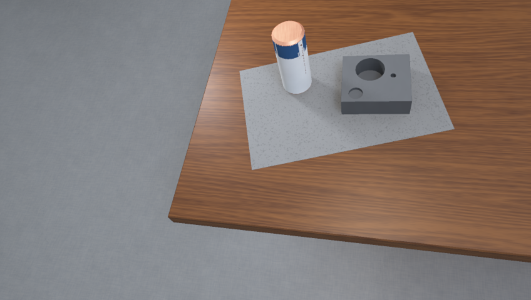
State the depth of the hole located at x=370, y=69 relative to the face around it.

around 1.3 inches

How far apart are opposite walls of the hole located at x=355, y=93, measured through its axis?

around 0.9 inches

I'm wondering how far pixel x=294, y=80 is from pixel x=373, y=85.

around 5.2 inches

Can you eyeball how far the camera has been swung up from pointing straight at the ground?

around 31°

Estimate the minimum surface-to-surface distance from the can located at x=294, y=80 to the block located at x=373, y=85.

around 2.2 inches

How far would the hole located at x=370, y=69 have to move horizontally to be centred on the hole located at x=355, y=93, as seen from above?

around 2.2 inches

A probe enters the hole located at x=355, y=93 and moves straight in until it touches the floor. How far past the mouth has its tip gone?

around 0.2 inches

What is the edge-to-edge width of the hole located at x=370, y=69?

around 1.9 inches

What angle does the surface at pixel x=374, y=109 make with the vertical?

around 0°

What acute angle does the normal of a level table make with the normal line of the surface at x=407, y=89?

around 0°

